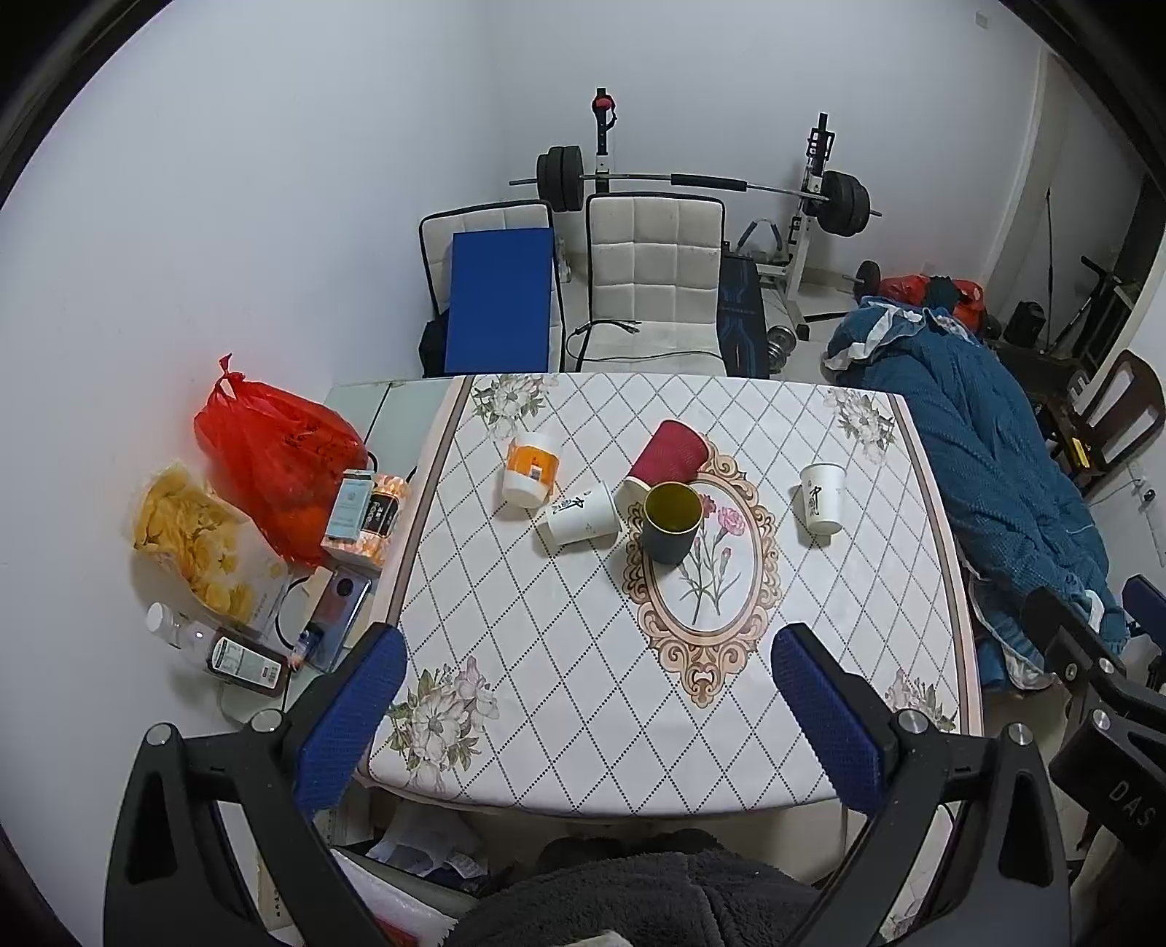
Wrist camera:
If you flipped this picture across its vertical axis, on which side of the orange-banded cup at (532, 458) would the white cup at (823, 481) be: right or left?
left
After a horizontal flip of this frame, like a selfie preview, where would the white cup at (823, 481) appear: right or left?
left
